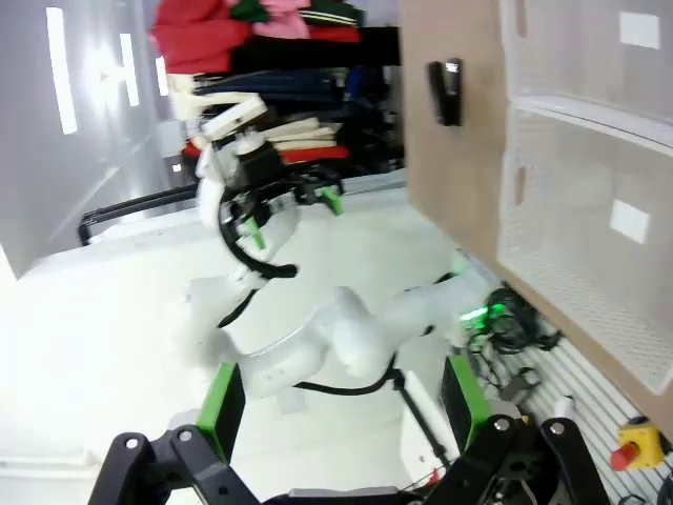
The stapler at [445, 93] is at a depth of 57.4 centimetres.
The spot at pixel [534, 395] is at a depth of 73.3 centimetres.
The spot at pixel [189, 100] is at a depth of 150.2 centimetres.
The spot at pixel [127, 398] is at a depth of 194.9 centimetres.
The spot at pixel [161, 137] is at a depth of 481.3 centimetres.
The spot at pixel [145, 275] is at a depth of 165.7 centimetres.
